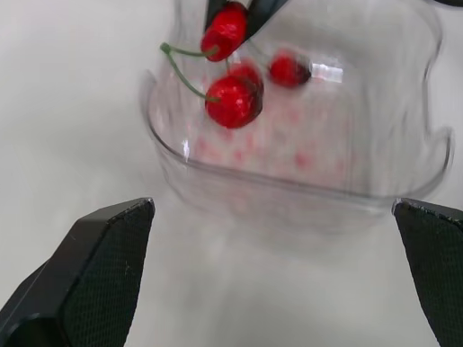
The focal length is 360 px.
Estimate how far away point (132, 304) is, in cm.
8.2
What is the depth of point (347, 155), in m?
0.25
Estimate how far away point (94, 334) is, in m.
0.06
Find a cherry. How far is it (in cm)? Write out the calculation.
Pixel: (289, 68)
Opposite edges: (270, 62), (310, 78)
Size in the image = sqrt((310 - 270)^2 + (78 - 62)^2) = 43 px
Real size: about 3.2 cm
Depth = focal length * real size / size in the image = 360 * 3.2 / 43 = 26.8 cm
